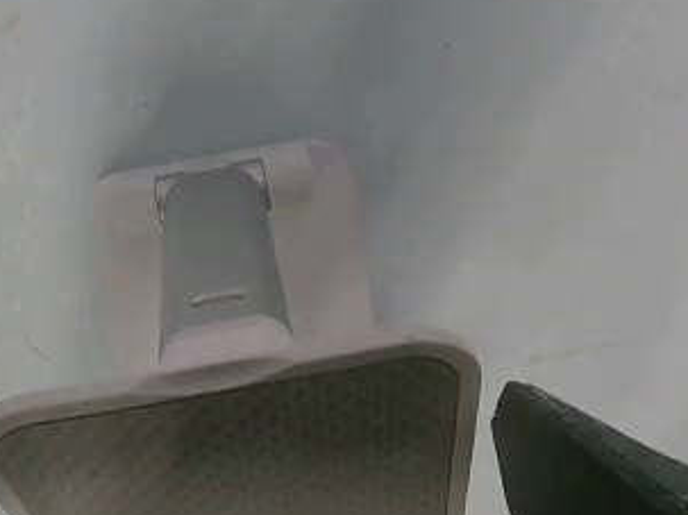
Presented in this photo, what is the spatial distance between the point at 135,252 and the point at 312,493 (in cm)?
10.7

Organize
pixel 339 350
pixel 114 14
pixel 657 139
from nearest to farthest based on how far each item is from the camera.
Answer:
pixel 339 350, pixel 114 14, pixel 657 139

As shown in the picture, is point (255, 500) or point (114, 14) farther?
point (114, 14)

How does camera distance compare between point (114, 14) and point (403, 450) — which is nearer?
point (403, 450)

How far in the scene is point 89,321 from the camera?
220mm

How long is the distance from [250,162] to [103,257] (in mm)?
44

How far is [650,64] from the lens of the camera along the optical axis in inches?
8.80

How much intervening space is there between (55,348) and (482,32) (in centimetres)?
13.1

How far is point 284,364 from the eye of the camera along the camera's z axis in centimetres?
10.8

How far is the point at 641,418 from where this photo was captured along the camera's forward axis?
24.6cm

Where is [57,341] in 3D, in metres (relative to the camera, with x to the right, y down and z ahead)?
(-0.073, 0.021, 0.220)

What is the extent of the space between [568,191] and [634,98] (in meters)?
0.027

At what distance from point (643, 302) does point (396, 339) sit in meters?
0.147

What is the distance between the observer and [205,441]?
0.115 meters

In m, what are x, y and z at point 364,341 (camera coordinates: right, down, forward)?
(0.002, 0.010, 0.110)

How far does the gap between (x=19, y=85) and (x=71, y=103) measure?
1.3 cm

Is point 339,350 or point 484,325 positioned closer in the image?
point 339,350

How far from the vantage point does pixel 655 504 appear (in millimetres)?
94

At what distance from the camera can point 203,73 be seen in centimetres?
21.0

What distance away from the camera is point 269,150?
0.710 ft

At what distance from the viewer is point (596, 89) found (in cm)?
22.3

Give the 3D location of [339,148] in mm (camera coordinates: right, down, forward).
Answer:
(-2, -26, 218)

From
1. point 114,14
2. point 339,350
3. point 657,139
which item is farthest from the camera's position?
point 657,139
